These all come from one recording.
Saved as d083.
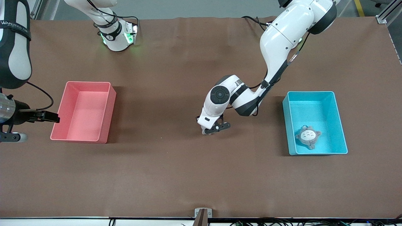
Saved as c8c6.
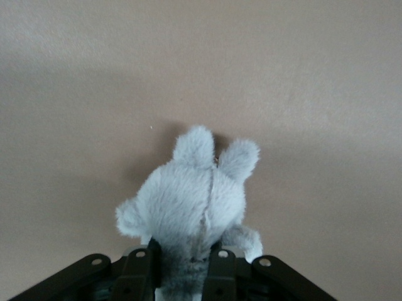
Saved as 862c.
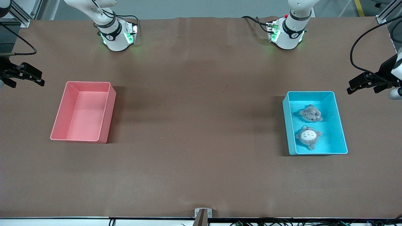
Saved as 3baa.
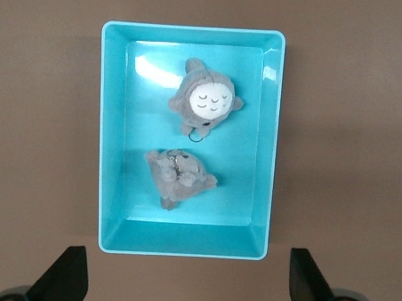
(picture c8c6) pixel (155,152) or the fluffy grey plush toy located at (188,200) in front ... the fluffy grey plush toy located at (188,200)
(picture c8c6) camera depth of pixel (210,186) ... 0.131 metres
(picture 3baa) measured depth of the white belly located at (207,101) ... 0.489 metres
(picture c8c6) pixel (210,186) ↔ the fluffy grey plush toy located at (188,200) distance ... 0.014 metres
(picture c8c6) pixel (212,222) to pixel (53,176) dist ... 0.119 metres
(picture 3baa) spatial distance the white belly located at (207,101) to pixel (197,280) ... 0.324 metres
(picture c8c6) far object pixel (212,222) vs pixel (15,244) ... pixel (15,244)
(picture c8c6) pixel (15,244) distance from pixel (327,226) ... 0.238 metres
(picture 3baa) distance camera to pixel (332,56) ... 0.544 metres
